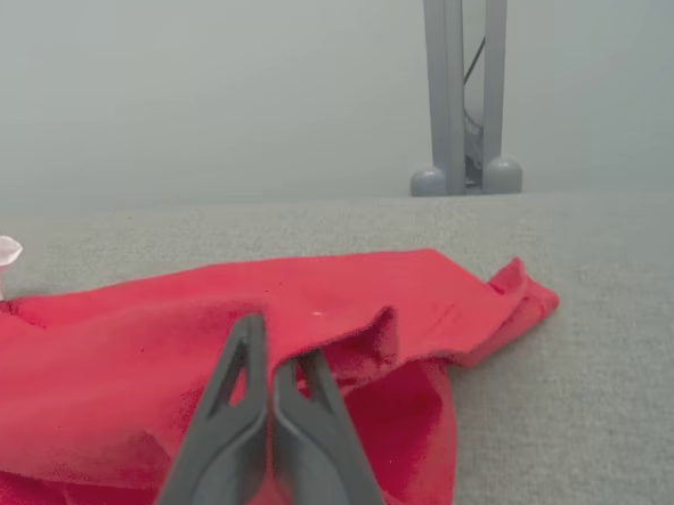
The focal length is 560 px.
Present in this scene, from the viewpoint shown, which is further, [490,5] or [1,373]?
[490,5]

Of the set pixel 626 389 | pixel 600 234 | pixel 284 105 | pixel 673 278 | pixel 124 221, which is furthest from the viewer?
pixel 284 105

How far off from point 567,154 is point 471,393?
471mm

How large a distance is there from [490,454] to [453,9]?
0.468 meters

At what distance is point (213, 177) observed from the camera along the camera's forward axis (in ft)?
2.253

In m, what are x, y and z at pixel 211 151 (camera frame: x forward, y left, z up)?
(0.666, 0.151, 0.121)

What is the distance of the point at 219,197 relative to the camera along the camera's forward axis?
0.699 meters

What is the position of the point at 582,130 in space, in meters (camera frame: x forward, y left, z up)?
(0.601, -0.240, 0.121)

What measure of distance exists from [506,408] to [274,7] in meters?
0.478

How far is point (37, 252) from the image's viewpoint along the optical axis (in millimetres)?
374

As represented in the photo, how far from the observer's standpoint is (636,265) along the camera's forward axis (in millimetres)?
275

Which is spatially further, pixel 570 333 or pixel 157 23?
pixel 157 23

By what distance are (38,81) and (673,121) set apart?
68.2 cm

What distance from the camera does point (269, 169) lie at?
66.8 centimetres

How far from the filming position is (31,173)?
726mm

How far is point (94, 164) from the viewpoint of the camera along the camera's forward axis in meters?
0.702

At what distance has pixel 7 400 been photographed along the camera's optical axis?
20.0cm

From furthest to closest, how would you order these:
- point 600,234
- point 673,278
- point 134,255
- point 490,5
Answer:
point 490,5
point 134,255
point 600,234
point 673,278

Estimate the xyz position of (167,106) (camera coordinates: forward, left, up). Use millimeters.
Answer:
(640, 197, 169)

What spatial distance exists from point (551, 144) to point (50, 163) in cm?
60.5

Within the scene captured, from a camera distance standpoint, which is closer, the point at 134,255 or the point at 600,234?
the point at 600,234

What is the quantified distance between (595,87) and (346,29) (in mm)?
243

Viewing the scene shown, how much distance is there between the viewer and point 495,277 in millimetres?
253
